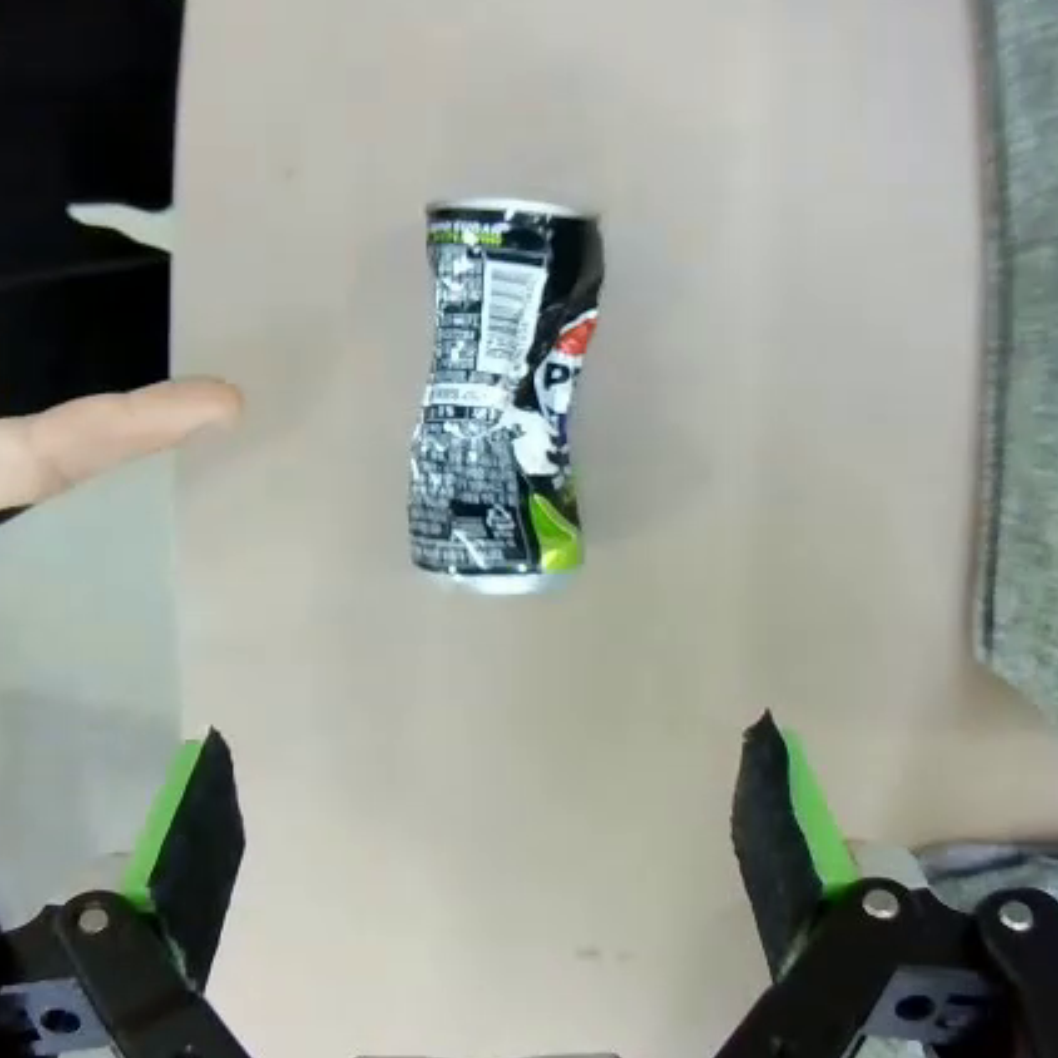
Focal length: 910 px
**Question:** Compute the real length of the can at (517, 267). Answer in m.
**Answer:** 0.107 meters

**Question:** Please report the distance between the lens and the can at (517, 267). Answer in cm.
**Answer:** 23.4 centimeters

